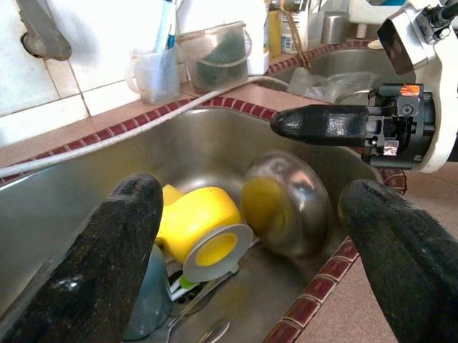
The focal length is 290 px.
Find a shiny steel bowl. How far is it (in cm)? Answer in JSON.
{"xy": [286, 204], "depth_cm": 31.2}
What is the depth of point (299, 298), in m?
0.180
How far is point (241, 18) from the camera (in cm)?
49.3
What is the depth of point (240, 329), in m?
0.320
